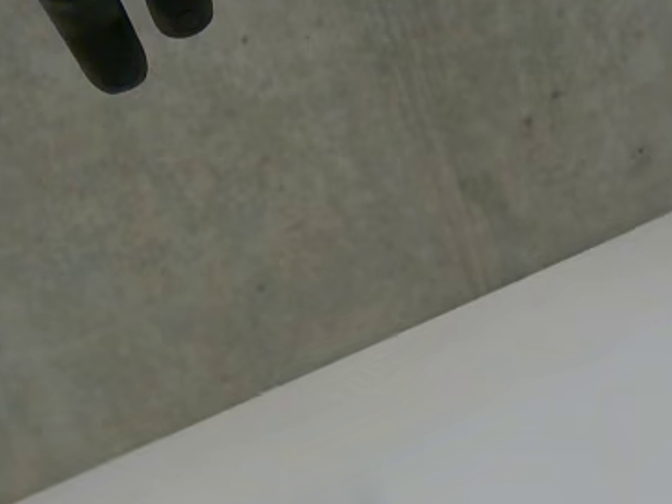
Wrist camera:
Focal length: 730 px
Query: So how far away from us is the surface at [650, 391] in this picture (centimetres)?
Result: 48.2 centimetres
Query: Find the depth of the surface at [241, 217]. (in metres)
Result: 0.695 metres
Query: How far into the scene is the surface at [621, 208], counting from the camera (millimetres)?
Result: 764 millimetres
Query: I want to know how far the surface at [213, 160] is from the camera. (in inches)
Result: 26.7 inches
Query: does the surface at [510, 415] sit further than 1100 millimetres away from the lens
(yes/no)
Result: no
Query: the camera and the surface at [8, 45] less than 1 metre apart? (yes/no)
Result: yes
